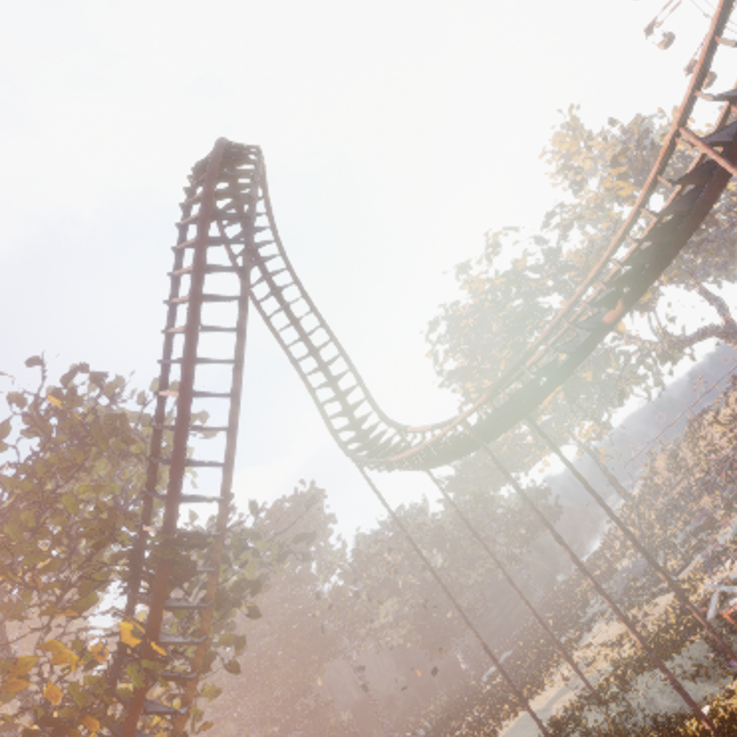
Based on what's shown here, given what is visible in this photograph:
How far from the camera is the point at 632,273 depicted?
15011 millimetres

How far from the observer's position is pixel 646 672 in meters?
22.3

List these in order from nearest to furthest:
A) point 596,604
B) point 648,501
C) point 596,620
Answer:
1. point 596,620
2. point 596,604
3. point 648,501

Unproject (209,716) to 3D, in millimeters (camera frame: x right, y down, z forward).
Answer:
(-17185, 38367, 81888)

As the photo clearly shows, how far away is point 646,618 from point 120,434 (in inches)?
973

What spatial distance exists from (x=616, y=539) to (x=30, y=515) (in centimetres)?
5219

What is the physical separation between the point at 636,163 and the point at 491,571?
50.4 metres

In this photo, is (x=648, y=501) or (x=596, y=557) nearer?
(x=648, y=501)

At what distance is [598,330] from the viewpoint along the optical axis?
1603 centimetres

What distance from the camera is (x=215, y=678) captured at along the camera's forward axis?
85.3 m

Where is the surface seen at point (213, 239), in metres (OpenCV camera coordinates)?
(-4.39, -3.87, 18.68)

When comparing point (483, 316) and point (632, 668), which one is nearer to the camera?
point (632, 668)

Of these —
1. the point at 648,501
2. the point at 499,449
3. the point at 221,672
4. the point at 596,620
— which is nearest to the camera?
the point at 596,620

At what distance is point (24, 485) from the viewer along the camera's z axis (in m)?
17.4

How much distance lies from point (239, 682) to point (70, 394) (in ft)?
221

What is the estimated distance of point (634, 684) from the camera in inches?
875

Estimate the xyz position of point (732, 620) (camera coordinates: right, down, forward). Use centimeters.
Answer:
(1137, 768, 1995)

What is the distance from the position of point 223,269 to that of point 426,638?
5091 cm

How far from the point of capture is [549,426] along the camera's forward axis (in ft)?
241

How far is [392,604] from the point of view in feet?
259

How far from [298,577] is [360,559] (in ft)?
22.9

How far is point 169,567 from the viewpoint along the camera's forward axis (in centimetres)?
1793

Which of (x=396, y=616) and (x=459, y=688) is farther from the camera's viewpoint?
(x=396, y=616)
